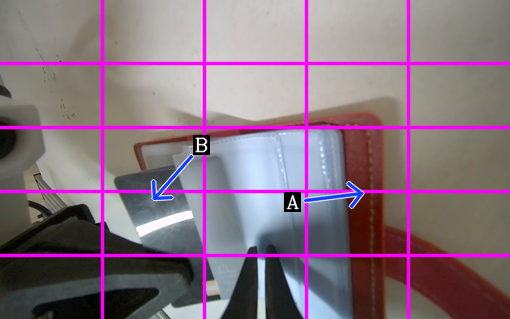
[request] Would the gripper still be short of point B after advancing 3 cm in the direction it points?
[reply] no
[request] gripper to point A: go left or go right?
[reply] right
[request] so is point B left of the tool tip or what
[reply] yes
